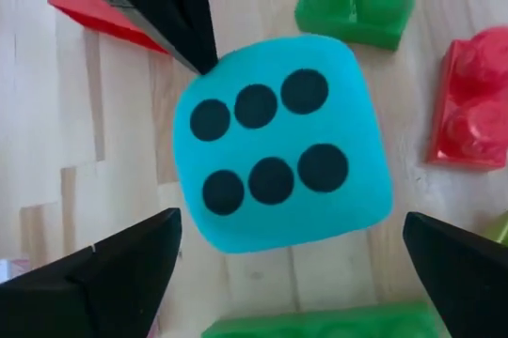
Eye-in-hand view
Would turning the camera left reduce the error in centring the green brick near (362, 22)? Answer: No.
Split the photo with one vertical cut so the green brick near (362, 22) and the cyan die near (280, 161) land in different parts: is the cyan die near (280, 161) in the right or left part? Answer: Left.
Ranked by vertical place in the image, with rank 1 nearest the top edge, which of the green brick near (362, 22) or the cyan die near (280, 161) has the lower-numbered rank? Answer: The green brick.
If the lens is focused on the green brick near (362, 22), should I tell the photographer to turn the focus nearer or farther to sharpen the cyan die near (280, 161)? Answer: Nearer.
